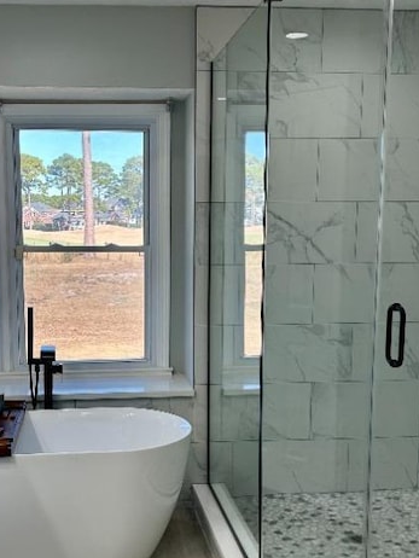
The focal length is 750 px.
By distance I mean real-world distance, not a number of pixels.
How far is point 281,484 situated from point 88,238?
1.67 m

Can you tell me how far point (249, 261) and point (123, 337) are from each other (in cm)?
115

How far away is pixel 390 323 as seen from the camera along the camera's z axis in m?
3.36

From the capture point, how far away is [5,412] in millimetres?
3351

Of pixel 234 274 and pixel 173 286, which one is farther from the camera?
pixel 173 286

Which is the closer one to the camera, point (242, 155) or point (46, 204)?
point (242, 155)

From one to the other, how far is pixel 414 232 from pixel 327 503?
4.38 ft

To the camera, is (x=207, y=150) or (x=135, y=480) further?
(x=207, y=150)

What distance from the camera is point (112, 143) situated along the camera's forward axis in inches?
159

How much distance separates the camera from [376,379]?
346cm

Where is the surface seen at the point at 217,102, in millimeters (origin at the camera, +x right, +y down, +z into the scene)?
(36, -838, 3644)

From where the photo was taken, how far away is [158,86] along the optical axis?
12.1 ft

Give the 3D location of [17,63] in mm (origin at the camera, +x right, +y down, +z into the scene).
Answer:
(-901, -1005, 3527)

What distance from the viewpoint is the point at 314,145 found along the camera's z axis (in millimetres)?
3476

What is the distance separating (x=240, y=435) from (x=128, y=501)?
2.14 ft

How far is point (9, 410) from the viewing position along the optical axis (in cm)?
340

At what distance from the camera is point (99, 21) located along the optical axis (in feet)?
11.7

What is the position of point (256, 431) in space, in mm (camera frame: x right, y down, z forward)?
(199, 649, 3139)

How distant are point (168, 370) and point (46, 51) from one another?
1.74 m

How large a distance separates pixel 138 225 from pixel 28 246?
606 mm

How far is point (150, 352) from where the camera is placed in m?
4.12
